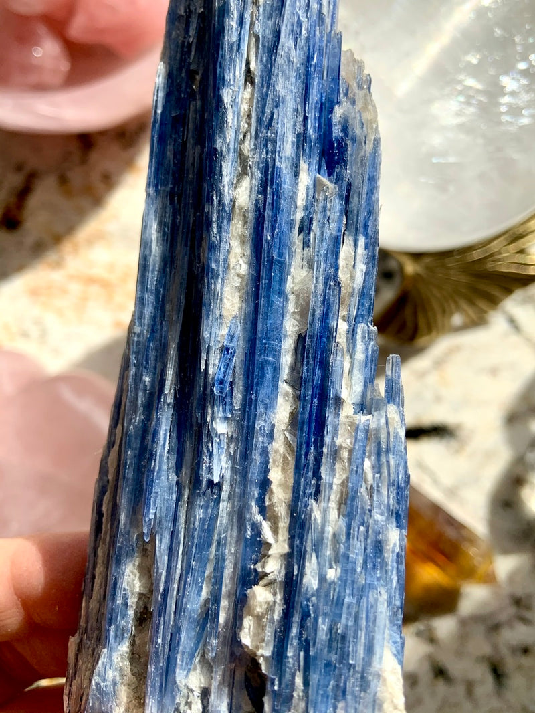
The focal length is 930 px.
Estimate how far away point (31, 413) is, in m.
0.26
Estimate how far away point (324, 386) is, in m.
0.16
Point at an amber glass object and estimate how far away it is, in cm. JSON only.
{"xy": [440, 559], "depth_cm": 24.6}
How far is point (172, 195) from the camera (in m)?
0.16
